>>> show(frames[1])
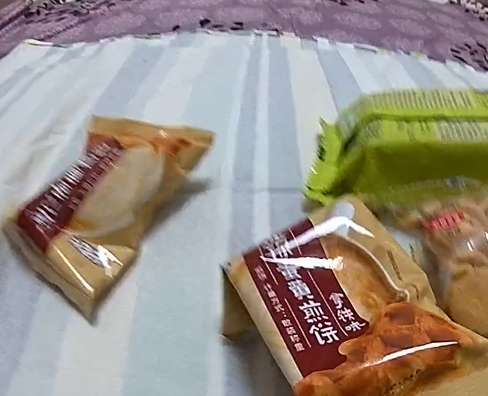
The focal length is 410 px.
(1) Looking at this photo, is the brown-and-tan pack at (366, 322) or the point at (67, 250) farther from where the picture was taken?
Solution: The point at (67, 250).
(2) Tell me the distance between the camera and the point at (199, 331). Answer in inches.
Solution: Approx. 6.2 in.
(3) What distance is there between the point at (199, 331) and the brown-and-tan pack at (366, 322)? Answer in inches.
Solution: Approx. 2.8 in.
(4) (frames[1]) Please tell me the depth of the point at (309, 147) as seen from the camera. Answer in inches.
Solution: Approx. 10.0 in.
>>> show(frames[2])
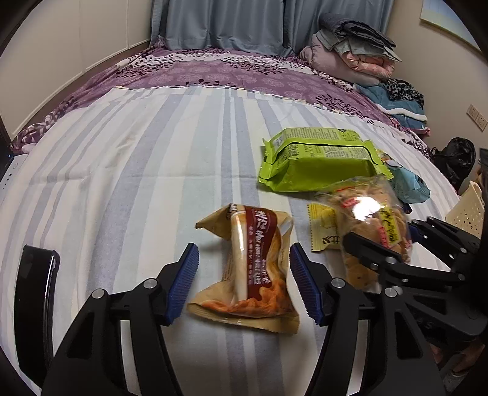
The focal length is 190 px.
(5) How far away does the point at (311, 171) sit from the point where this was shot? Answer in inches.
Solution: Approx. 6.9 in.
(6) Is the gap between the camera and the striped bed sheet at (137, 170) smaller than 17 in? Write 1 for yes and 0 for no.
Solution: 1
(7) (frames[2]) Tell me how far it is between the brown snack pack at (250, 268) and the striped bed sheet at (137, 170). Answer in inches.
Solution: Approx. 6.7 in.
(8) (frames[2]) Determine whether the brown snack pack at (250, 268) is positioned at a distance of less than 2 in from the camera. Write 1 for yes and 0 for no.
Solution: 0
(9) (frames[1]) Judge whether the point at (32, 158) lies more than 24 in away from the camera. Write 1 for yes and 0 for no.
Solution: 0
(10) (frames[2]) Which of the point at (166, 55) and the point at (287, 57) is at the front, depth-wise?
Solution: The point at (166, 55).
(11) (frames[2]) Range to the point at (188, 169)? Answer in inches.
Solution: Approx. 8.0 in.
